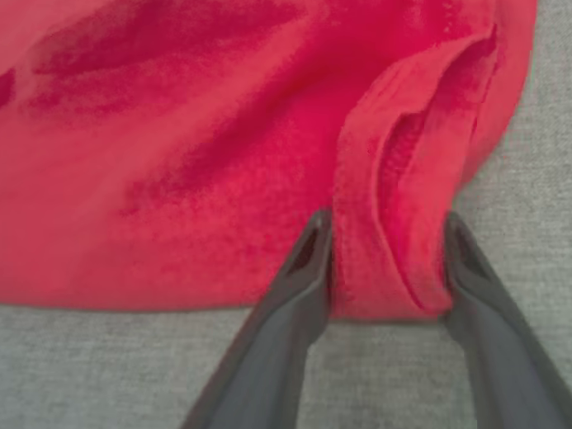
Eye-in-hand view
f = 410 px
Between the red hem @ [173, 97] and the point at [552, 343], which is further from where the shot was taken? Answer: red hem @ [173, 97]
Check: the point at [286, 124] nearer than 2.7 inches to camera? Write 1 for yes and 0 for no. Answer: 0
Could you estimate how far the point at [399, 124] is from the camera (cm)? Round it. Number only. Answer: 11
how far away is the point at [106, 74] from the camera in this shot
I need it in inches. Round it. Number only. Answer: 7
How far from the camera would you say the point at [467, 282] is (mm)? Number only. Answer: 76
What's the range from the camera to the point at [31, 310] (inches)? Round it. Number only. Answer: 5
